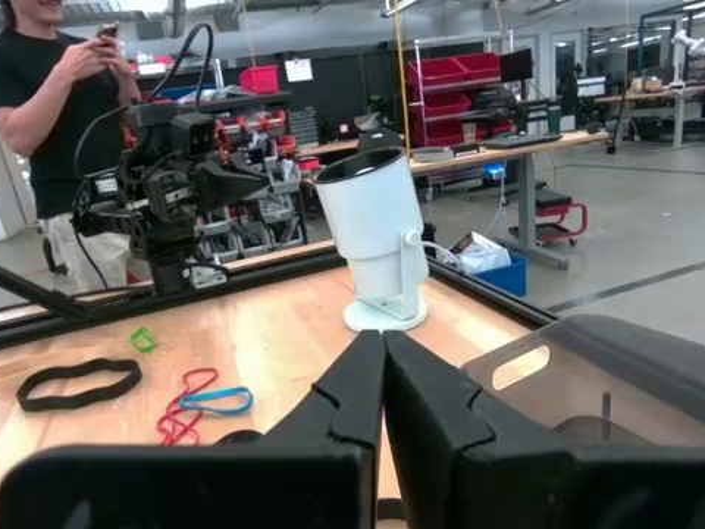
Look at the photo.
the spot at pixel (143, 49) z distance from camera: 4.75 m.
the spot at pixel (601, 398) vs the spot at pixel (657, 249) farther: The spot at pixel (657, 249).
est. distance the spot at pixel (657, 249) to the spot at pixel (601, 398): 3.12 m.
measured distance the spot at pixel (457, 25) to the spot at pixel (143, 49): 3.32 m.
